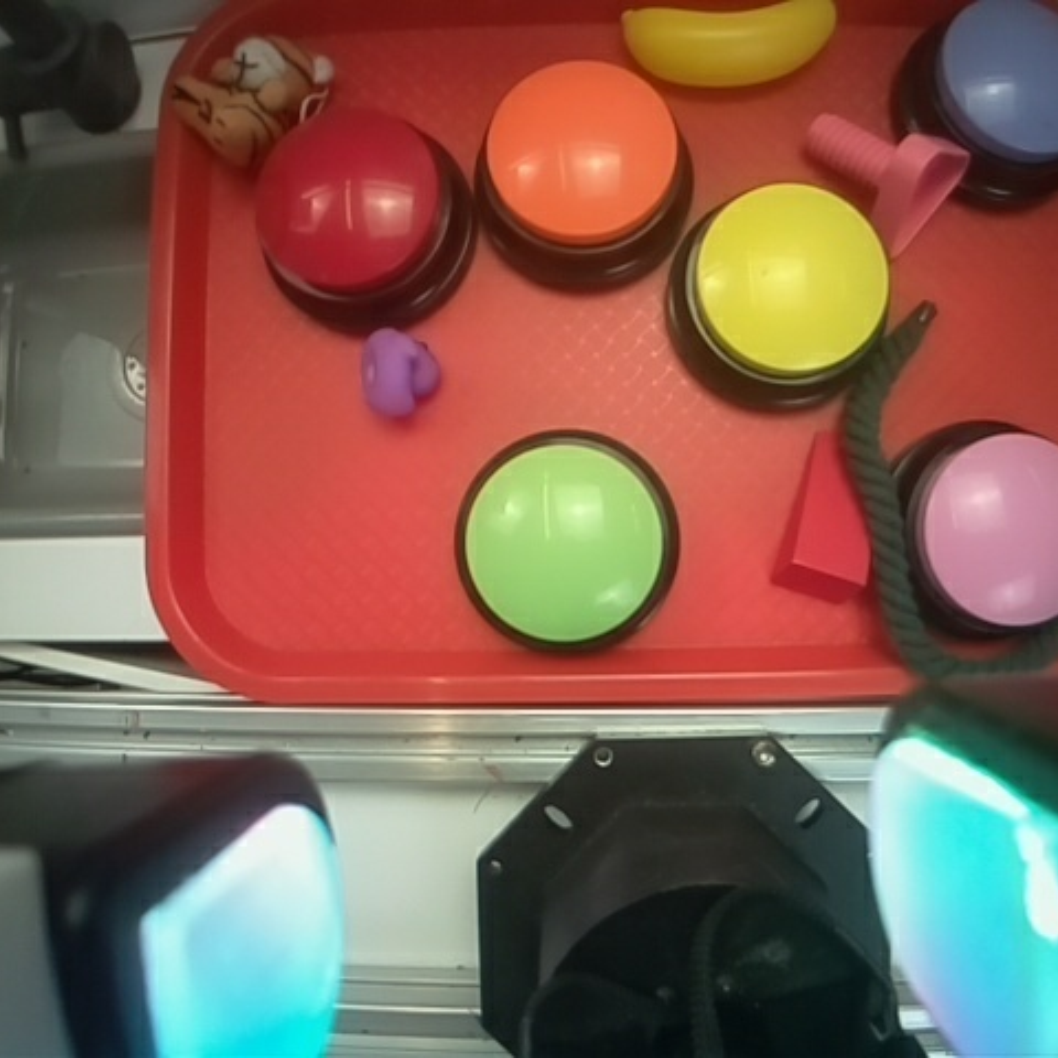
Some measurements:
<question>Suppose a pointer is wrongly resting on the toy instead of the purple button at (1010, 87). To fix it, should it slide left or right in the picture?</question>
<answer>Right.</answer>
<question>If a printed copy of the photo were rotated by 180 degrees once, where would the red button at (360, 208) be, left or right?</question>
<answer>Right.</answer>
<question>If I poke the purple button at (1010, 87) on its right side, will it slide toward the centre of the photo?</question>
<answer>Yes.</answer>
